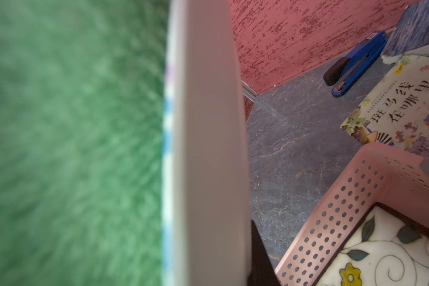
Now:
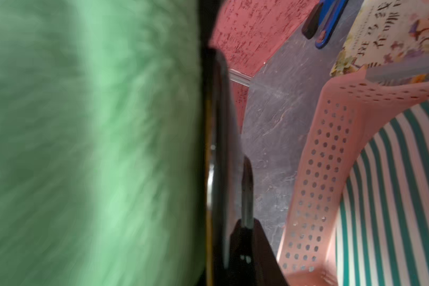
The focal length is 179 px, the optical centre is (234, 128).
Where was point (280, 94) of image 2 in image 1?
[285, 124]
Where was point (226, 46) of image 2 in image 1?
[243, 59]
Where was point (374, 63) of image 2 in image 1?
[385, 135]
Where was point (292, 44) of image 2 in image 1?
[308, 81]
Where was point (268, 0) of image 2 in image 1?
[297, 33]
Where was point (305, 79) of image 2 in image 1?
[314, 119]
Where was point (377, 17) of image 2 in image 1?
[397, 93]
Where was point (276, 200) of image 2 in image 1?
[260, 227]
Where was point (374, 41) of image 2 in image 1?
[390, 114]
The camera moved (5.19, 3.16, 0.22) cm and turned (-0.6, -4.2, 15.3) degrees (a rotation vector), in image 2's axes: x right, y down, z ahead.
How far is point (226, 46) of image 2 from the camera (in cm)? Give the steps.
In image 1: (243, 59)
Lens distortion: small, but non-square pixels can throw off triangulation
Depth by eye ≈ 74.9 cm
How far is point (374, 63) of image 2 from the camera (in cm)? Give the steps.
In image 1: (385, 135)
Lens distortion: small, but non-square pixels can throw off triangulation
Depth by eye ≈ 28.8 cm
